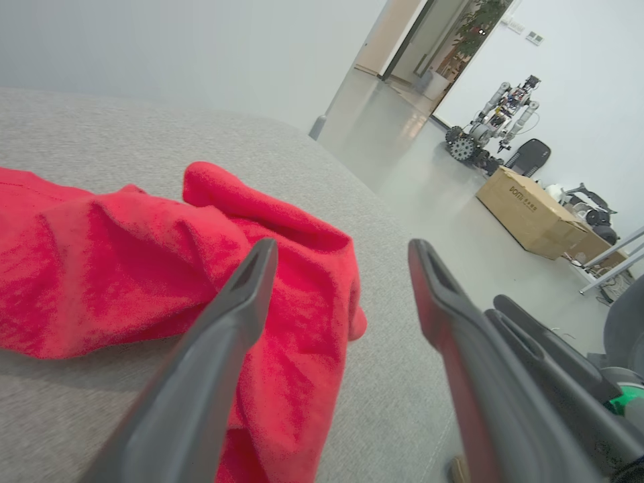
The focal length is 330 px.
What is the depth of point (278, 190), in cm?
37.2
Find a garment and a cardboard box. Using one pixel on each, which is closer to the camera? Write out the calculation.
Garment: pixel (56, 270), depth: about 13.3 cm
Cardboard box: pixel (548, 230), depth: about 191.4 cm
Depths: 13.3 < 191.4
Answer: garment
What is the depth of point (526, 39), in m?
3.255
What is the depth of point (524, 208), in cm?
203.1
